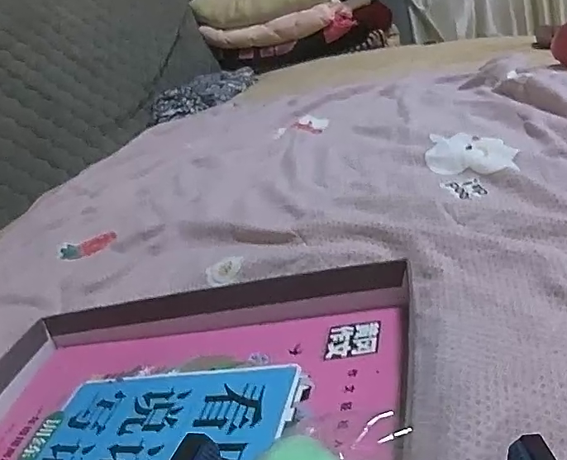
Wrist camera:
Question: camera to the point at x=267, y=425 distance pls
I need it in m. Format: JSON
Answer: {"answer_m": 0.240}

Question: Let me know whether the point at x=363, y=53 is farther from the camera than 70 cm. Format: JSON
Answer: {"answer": true}

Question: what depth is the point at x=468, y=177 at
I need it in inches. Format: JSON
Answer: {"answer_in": 17.0}

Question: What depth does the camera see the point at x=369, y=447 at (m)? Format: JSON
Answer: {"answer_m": 0.205}

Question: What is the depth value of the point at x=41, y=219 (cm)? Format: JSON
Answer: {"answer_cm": 70.8}

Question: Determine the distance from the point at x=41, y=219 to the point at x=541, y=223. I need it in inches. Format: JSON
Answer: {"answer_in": 26.2}

